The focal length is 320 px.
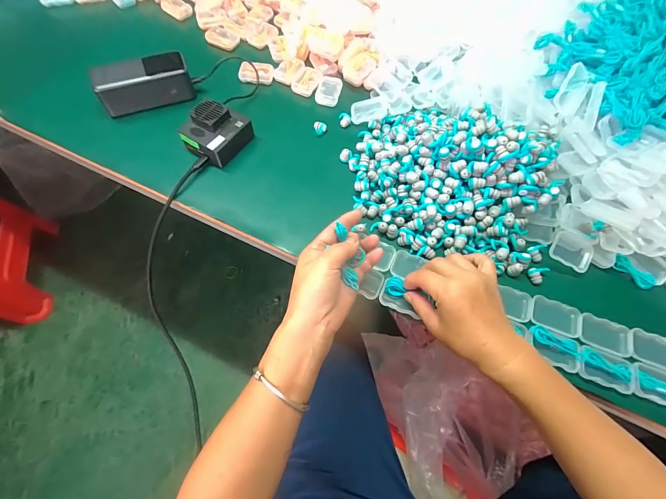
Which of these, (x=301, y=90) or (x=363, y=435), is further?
(x=301, y=90)

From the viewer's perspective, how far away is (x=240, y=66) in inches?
20.73

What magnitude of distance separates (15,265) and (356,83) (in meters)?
1.207

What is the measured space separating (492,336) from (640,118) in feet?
1.196

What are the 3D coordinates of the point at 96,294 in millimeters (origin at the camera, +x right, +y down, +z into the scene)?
(-830, 156, 1121)

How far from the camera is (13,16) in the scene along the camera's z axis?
0.587 metres

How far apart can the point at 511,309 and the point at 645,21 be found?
1.426ft

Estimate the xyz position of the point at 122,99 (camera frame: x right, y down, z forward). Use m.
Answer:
(-0.309, -0.221, 0.469)

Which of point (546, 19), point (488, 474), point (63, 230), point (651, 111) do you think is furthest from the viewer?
point (63, 230)

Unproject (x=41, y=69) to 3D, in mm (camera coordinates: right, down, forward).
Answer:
(-537, -332, 588)

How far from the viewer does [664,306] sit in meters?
0.408

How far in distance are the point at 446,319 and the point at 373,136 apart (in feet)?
0.982

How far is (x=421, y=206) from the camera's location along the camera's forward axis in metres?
0.406

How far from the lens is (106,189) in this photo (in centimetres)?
123.6

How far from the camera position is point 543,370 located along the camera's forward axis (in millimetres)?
284

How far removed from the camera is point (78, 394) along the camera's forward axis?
39.27 inches

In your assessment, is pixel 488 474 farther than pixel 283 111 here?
Yes

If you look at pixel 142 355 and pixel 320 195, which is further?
pixel 142 355

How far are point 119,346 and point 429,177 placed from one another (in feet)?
3.661

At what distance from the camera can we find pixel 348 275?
1.092 feet

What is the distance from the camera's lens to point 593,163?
1.353 feet

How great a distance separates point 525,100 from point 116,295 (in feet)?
4.218

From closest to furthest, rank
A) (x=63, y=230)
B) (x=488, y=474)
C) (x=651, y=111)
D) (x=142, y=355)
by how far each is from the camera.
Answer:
(x=651, y=111) < (x=488, y=474) < (x=142, y=355) < (x=63, y=230)
